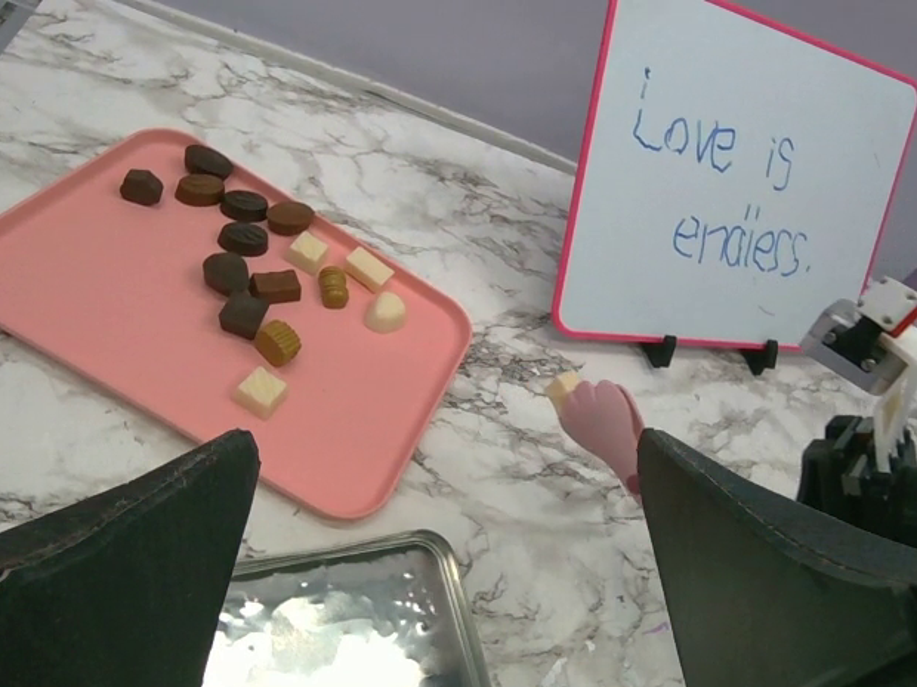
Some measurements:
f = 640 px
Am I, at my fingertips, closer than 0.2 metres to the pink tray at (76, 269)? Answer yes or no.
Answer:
No
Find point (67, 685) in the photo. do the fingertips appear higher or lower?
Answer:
Higher
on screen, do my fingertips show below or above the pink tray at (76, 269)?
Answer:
Below
